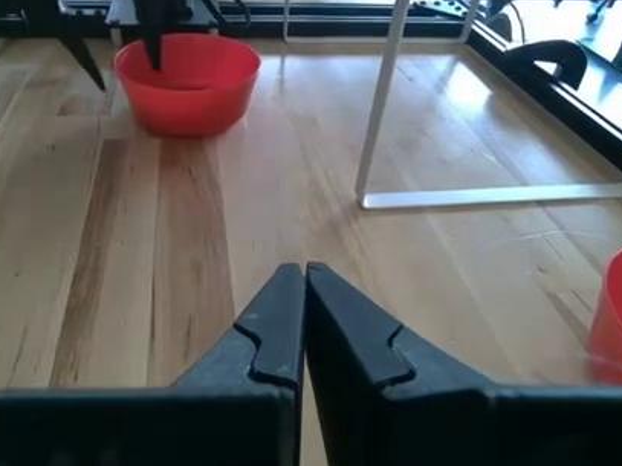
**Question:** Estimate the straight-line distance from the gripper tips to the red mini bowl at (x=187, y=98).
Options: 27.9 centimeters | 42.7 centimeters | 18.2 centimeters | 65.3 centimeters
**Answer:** 27.9 centimeters

